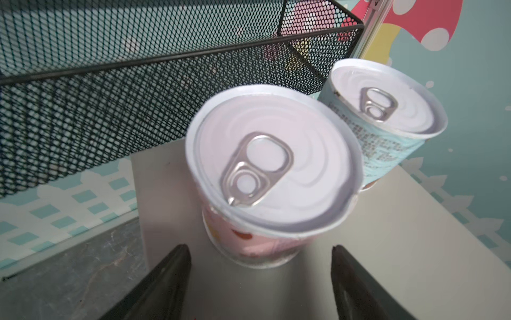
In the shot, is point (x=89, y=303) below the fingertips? Yes.
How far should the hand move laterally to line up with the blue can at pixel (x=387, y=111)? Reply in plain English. In the left-right direction, the blue can at pixel (x=387, y=111) is displaced from the claw by 3.1 inches right.
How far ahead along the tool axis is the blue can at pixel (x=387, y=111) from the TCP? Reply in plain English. Only counting the approach direction, the blue can at pixel (x=387, y=111) is forward of the fingertip plane by 1.7 inches.
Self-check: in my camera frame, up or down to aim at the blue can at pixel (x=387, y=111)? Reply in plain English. To aim directly at the blue can at pixel (x=387, y=111), the end effector must shift, in its own camera frame, up.
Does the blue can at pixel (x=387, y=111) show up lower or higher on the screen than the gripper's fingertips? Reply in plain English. In the picture, the blue can at pixel (x=387, y=111) appears higher than the gripper's fingertips.
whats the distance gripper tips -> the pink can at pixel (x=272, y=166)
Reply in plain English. The Euclidean distance from the gripper fingertips to the pink can at pixel (x=272, y=166) is 2.1 inches.
